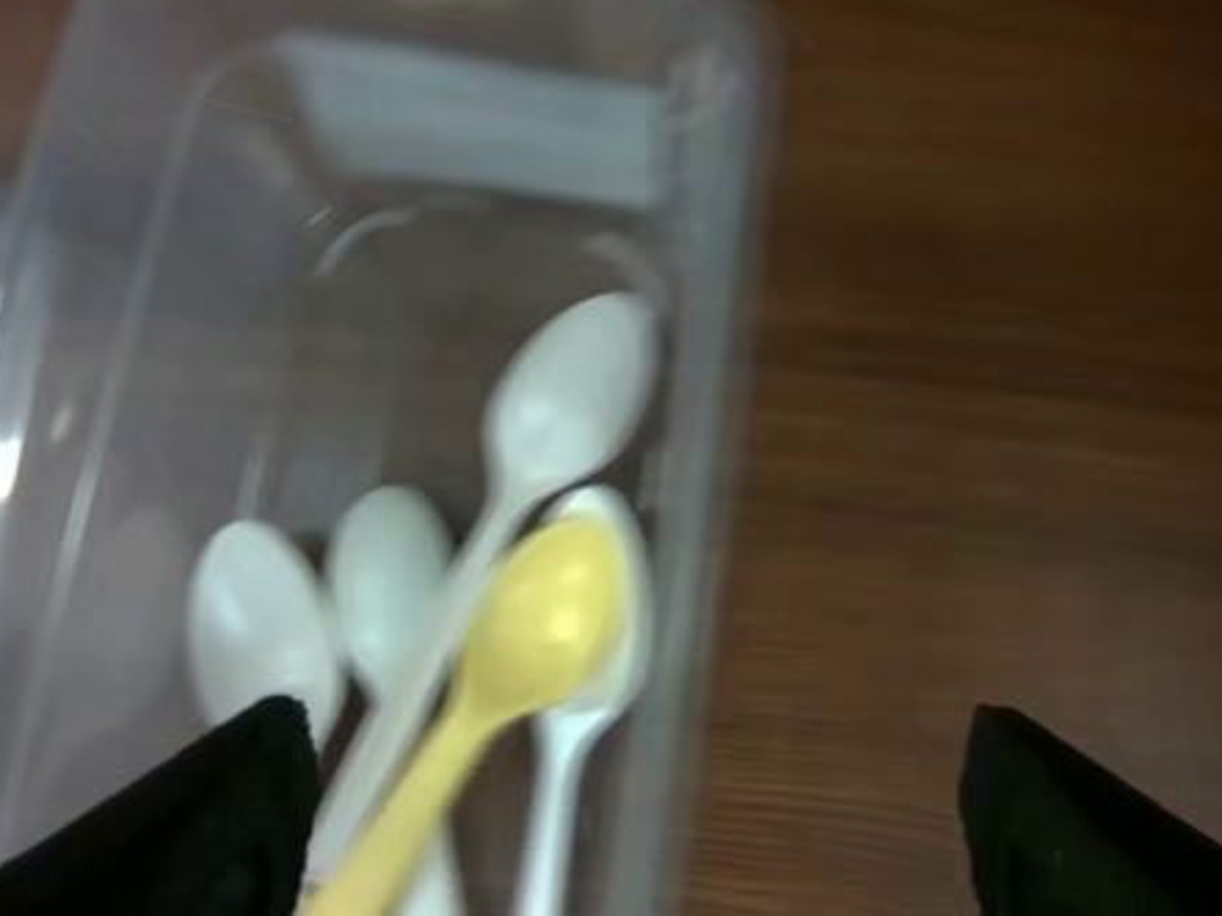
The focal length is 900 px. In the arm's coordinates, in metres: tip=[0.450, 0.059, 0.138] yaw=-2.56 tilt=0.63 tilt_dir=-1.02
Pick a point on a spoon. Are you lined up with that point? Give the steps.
Spoon: pixel (544, 630)
Spot straight below the gripper: (630, 661)
Gap right in the picture ≈ -0.020 m
Gap up in the picture ≈ 0.007 m
Picture right, in the arm's axes = (cos(yaw), sin(yaw)) = (cos(-2.56), sin(-2.56)) = (-0.836, -0.549)
Picture up, in the arm's axes = (-sin(yaw), cos(yaw)) = (0.549, -0.836)
Move = gap right × picture right + gap up × picture up = -0.020 × (-0.836, -0.549) + 0.007 × (0.549, -0.836) = (0.021, 0.005) m
Target = tip + move = (0.450, 0.059) + (0.021, 0.005) = (0.471, 0.064) m
Length of the move = √(0.021² + 0.005²) = 0.022 m
Lined up (within 0.02 m)? 0.022 ≥ 0.02, so no
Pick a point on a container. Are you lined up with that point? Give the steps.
Container: pixel (398, 139)
Spot straight below the gripper: (630, 661)
Gap right in the picture ≈ -0.061 m
Gap up in the picture ≈ 0.132 m
Picture right, in the arm's axes = (cos(yaw), sin(yaw)) = (cos(-2.56), sin(-2.56)) = (-0.836, -0.549)
Picture up, in the arm's axes = (-sin(yaw), cos(yaw)) = (0.549, -0.836)
Move = gap right × picture right + gap up × picture up = -0.061 × (-0.836, -0.549) + 0.132 × (0.549, -0.836) = (0.123, -0.077) m
Target = tip + move = (0.450, 0.059) + (0.123, -0.077) = (0.573, -0.018) m
Length of the move = √(0.123² + (-0.077)²) = 0.145 m
Lined up (within 0.02 m)? 0.145 ≥ 0.02, so no
